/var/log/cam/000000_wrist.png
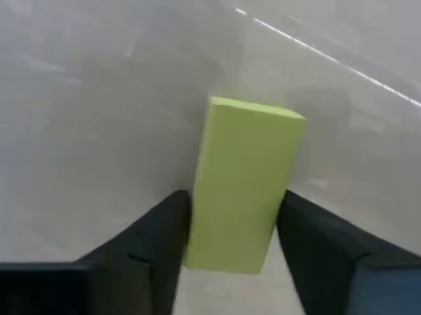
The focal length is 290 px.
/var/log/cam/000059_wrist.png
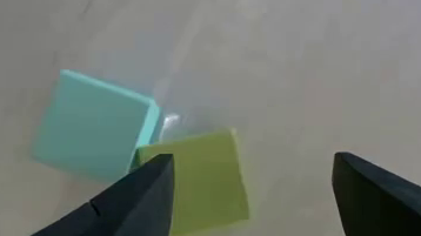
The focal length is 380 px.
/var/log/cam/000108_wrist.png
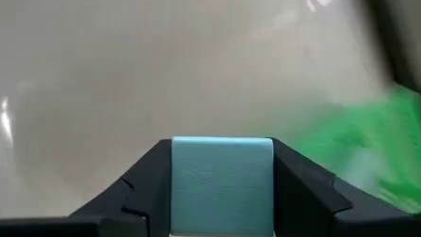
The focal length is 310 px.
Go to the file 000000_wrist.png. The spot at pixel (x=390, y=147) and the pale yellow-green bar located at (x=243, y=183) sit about 7 centimeters from each other.
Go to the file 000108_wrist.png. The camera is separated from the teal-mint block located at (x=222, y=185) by 9 centimeters.
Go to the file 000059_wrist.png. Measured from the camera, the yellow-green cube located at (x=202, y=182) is 13 centimeters away.
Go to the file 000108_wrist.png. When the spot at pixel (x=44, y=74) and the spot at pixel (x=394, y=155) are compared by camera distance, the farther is the spot at pixel (x=394, y=155).
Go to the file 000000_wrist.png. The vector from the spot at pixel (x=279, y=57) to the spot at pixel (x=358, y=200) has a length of 7 centimeters.
